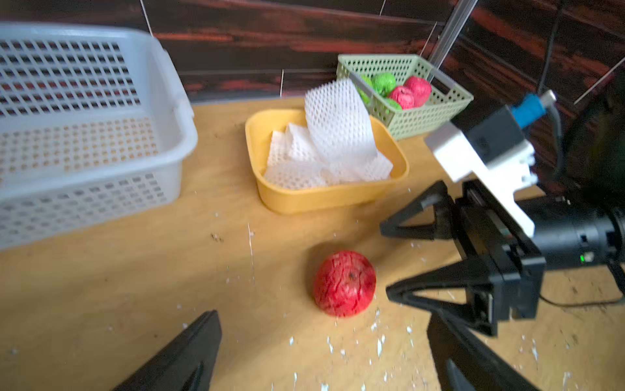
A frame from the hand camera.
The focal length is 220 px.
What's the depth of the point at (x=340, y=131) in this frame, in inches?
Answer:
12.1
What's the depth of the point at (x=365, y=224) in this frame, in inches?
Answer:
13.7
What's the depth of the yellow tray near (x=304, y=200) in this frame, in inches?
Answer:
11.8
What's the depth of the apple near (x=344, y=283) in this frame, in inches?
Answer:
8.9
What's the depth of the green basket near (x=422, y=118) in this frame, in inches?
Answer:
18.9
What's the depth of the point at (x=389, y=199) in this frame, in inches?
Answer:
15.4
